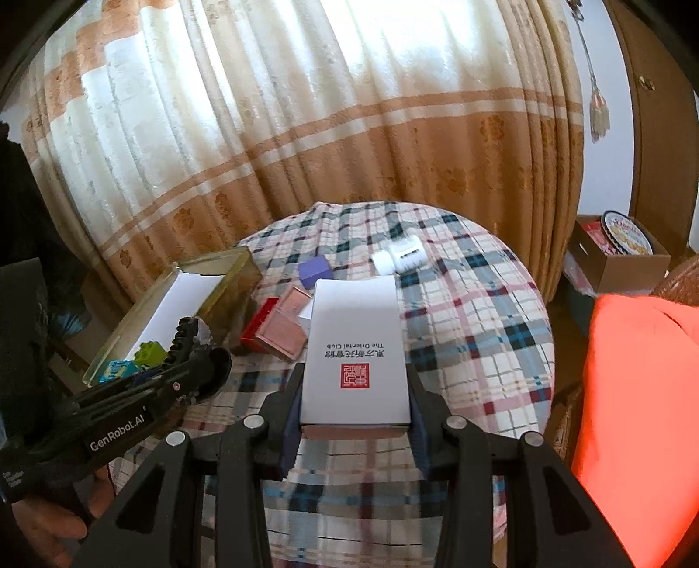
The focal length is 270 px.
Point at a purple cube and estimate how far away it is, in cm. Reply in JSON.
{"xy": [316, 269], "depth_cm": 32.1}
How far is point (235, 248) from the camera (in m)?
0.372
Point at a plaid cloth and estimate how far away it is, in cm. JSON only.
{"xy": [355, 501], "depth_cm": 12.7}
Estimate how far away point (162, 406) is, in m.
0.100
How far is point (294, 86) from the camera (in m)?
0.456
